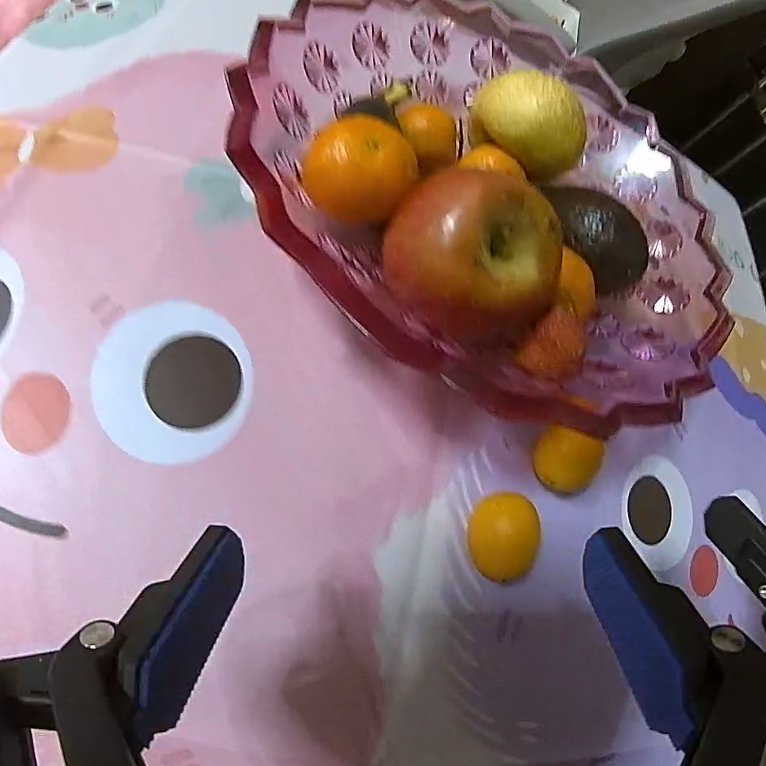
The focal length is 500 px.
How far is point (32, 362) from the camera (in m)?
0.164
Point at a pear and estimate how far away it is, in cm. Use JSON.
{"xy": [525, 111], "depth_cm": 21.6}
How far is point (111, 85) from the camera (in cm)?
21.0
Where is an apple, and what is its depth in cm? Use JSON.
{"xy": [471, 244], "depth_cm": 15.5}
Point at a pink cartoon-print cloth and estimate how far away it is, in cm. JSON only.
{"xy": [68, 361], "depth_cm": 17.1}
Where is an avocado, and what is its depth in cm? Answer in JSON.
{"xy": [603, 232], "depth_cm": 22.0}
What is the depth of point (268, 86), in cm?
17.4
